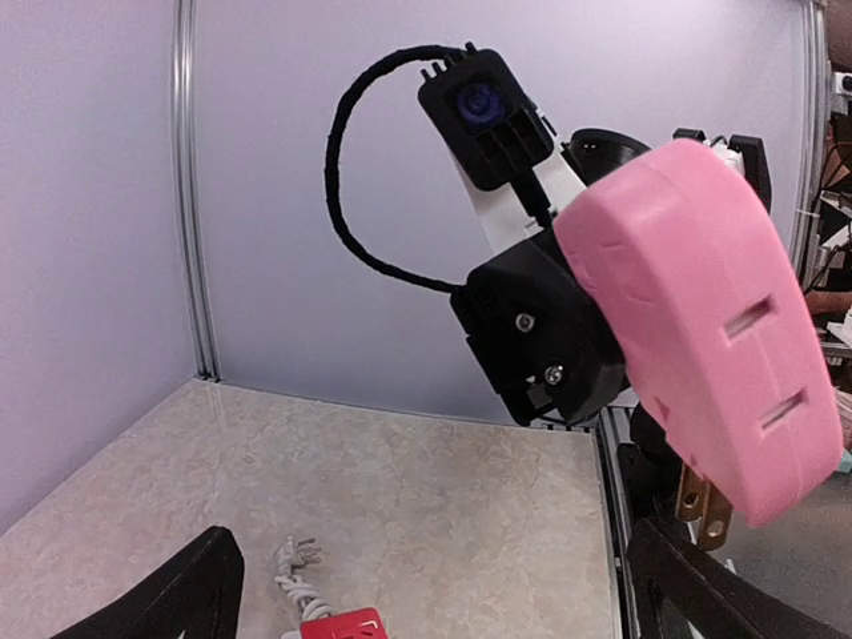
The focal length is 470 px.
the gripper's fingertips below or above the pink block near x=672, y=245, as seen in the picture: below
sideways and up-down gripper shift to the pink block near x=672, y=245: 2 cm right, 7 cm up
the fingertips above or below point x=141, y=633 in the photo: above
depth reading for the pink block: 5 cm
